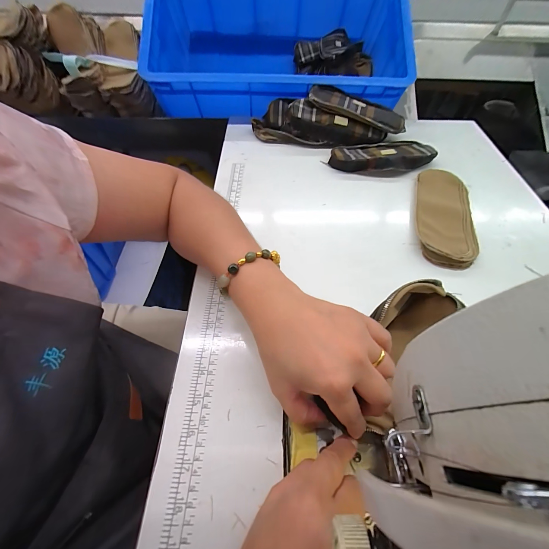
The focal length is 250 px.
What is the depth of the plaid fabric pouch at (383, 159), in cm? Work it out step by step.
Opposite edges: (328, 160), (437, 155)
Real size ≈ 19.8 cm
Size in the image = √((437 - 328)² + (160 - 155)²) = 109 px
Distance = focal length · real size / size in the image = 250 · 19.8 / 109 = 45.4 cm
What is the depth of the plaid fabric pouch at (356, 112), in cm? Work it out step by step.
Opposite edges: (308, 91), (405, 129)
Real size ≈ 19.4 cm
Size in the image = √((405 - 308)² + (129 - 91)²) = 104 px
Distance = focal length · real size / size in the image = 250 · 19.4 / 104 = 46.6 cm
